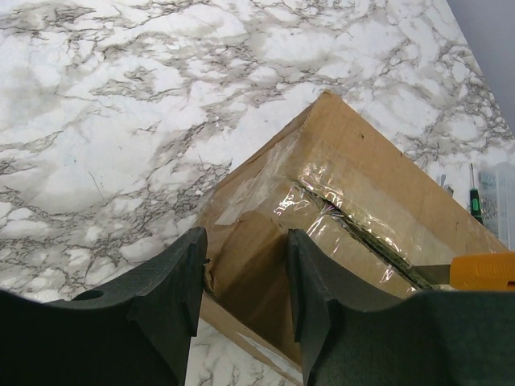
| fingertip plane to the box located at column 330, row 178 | 3.0 cm |
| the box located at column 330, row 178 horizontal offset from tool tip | 4.3 cm to the right |
